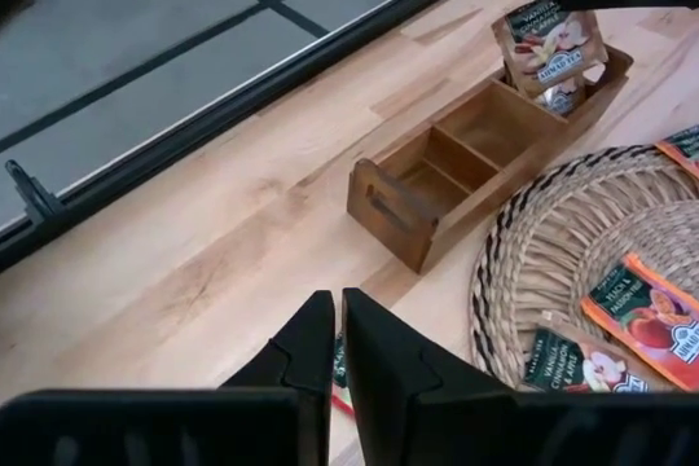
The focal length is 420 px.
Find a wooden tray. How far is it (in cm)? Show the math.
Position in the image: (436, 181)
Edge pixels: (458, 98), (528, 179)
Size in the image = √((528 − 458)² + (179 − 98)²) = 107 px
Real size ≈ 8.6 cm
Distance from the camera = focal length × real size ÷ size in the image = 420 × 8.6 ÷ 107 = 33.8 cm
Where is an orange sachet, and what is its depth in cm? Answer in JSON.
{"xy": [636, 304], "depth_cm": 28.1}
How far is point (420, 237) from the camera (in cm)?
27.9
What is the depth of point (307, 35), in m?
1.891
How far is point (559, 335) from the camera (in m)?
0.276
